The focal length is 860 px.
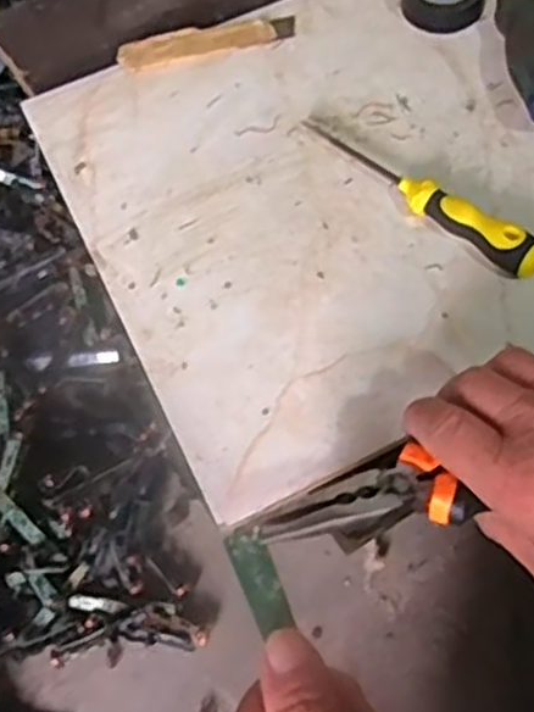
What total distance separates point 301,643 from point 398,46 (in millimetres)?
367

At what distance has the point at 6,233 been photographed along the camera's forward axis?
97.8 cm

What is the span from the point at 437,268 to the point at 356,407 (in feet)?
0.294

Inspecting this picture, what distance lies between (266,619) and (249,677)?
50.9cm

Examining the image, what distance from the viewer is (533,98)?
0.455 m

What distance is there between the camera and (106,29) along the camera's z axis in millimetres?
561

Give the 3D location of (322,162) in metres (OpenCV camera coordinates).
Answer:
(0.032, -0.108, 0.482)

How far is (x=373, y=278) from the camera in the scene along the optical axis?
44.5cm

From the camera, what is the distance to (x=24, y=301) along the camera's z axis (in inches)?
37.60

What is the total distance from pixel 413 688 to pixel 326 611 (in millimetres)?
104

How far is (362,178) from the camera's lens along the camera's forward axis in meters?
0.473

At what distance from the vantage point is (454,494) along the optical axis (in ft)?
1.070

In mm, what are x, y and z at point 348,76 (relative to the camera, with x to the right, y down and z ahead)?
(49, -165, 508)

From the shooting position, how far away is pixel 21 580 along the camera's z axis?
2.652ft

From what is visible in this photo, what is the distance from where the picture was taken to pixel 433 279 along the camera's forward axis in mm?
442

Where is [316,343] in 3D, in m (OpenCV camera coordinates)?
(0.026, -0.006, 0.430)

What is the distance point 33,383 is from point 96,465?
129mm

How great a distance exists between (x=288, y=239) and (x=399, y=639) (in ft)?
1.504
